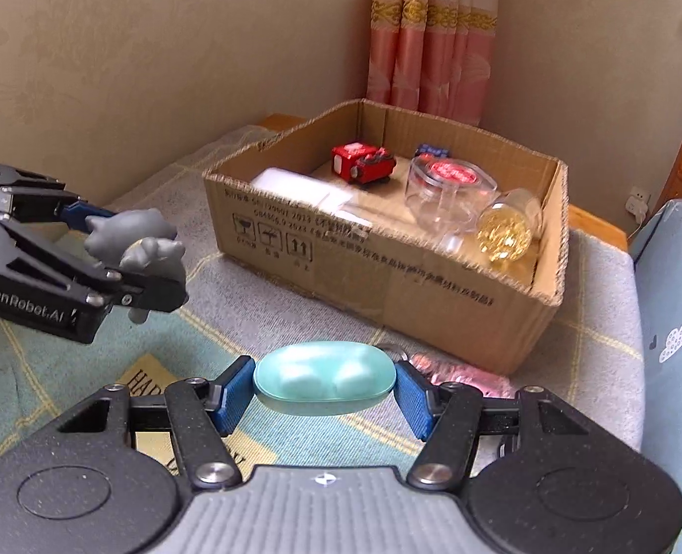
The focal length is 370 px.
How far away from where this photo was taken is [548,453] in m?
0.057

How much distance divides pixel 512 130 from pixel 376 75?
769 mm

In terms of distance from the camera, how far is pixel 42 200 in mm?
159

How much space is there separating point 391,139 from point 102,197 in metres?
0.358

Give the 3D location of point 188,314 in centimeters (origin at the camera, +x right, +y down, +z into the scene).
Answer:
(-11.4, 2.8, 25.9)

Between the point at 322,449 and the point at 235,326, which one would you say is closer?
the point at 322,449

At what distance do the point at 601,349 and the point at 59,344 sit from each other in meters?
0.441

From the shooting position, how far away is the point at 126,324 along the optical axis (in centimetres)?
24.9

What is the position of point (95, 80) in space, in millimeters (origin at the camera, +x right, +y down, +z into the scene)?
(-265, -217, 295)

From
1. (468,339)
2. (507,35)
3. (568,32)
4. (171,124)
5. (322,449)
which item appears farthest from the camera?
(507,35)

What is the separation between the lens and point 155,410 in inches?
3.23

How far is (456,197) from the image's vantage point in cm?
29.6

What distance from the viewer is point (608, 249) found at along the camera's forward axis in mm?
347

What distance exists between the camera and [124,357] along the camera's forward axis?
227 mm

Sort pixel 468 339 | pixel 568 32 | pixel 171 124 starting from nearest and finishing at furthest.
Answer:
1. pixel 468 339
2. pixel 171 124
3. pixel 568 32

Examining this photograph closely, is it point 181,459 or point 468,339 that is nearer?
point 181,459

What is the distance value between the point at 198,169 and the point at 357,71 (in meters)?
0.507

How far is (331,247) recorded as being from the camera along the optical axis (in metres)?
0.232

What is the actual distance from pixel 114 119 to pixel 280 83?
1.007 ft

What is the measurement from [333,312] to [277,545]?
8.96 inches

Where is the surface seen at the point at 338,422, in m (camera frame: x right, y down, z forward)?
(-0.001, 0.086, 0.207)

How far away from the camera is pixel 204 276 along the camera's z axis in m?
0.286

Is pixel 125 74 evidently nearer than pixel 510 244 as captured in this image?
No
